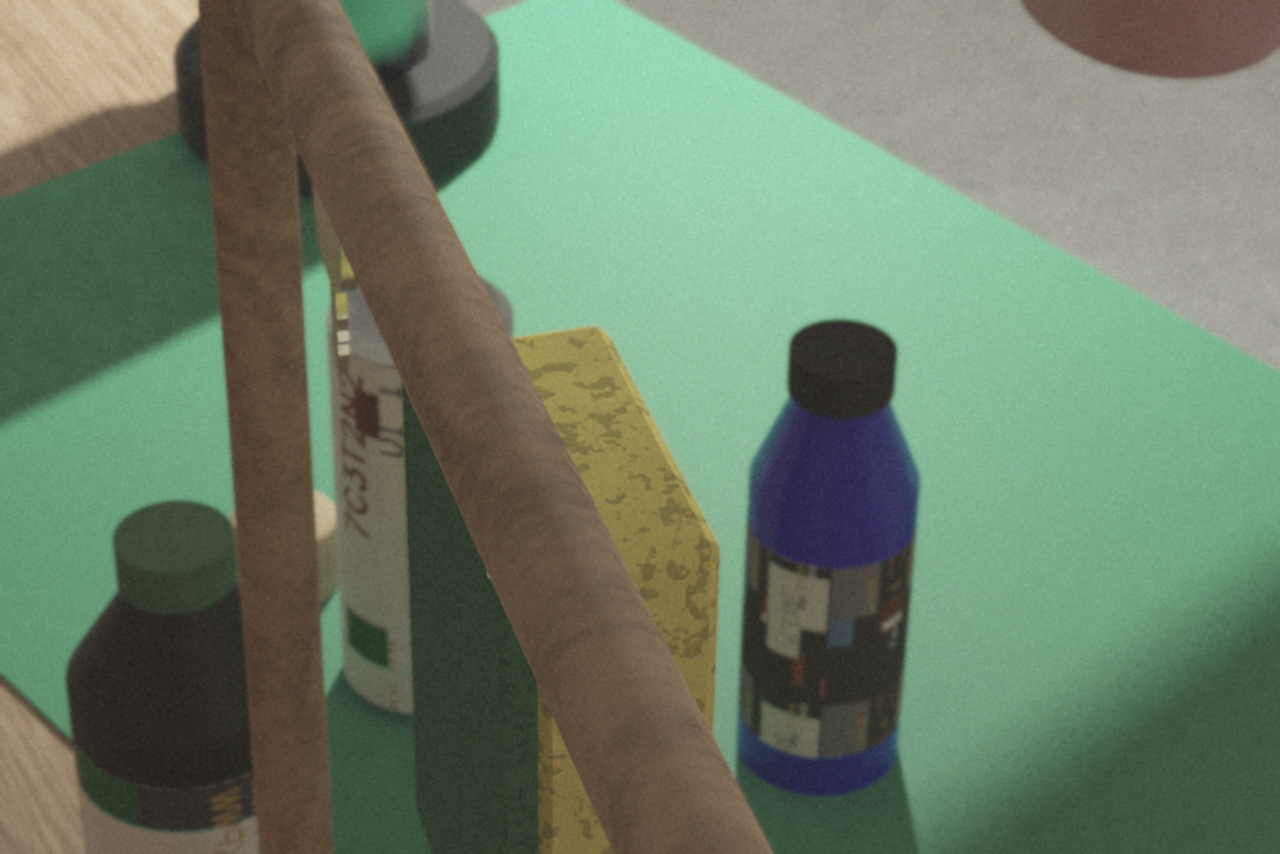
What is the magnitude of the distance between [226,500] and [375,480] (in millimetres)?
153

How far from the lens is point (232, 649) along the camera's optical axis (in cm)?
76.5

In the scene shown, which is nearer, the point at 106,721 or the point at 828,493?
the point at 106,721

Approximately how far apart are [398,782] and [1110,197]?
5.632ft

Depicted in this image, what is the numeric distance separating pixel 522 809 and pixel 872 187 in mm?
747

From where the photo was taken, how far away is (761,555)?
0.858 m

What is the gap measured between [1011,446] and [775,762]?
195 mm

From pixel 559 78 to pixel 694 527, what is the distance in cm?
82.1

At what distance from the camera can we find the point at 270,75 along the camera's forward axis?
0.506m

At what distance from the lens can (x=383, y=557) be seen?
0.883 metres

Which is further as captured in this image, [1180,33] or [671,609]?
[1180,33]

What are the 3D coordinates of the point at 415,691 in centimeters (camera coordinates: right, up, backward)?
(-3.8, -4.5, -51.7)

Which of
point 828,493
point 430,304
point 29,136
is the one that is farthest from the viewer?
point 29,136

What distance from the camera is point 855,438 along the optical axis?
2.734ft

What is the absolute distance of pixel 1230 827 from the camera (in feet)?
2.912

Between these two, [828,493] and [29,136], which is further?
[29,136]

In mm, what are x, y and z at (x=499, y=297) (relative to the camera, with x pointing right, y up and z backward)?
(-40, 37, -866)

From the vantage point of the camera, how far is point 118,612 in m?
0.766

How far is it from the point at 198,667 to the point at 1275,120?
6.606 feet

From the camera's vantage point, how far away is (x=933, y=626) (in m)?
0.961

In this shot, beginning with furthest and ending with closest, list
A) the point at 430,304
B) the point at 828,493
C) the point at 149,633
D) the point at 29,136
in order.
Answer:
the point at 29,136, the point at 828,493, the point at 149,633, the point at 430,304

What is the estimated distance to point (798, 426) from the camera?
83.7cm

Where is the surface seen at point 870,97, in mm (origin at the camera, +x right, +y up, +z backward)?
(200, 286, -2656)
